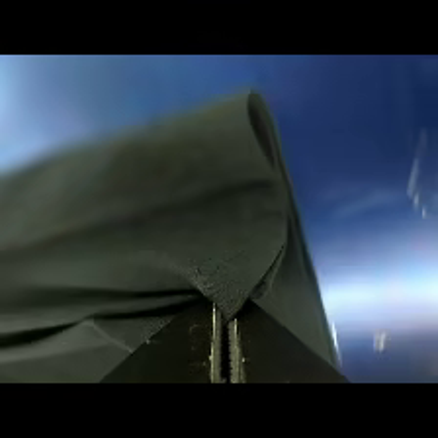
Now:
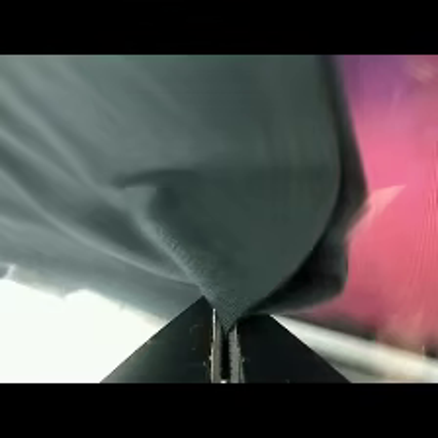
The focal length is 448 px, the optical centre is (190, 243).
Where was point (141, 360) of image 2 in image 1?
on the gripper
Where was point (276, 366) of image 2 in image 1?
on the gripper
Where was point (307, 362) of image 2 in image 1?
on the gripper
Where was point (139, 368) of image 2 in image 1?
on the gripper
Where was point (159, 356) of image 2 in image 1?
on the gripper
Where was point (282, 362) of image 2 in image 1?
on the gripper
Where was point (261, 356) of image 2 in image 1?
on the gripper
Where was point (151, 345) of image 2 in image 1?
on the gripper
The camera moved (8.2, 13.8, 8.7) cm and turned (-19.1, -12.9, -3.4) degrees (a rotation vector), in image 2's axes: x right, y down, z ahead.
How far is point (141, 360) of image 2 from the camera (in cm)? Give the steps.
Same point in image 1: it moves with the camera, so can't triangulate
Estimated depth ≈ 11.2 cm
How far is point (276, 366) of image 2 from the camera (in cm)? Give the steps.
Same point in image 1: it moves with the camera, so can't triangulate
Estimated depth ≈ 11.1 cm
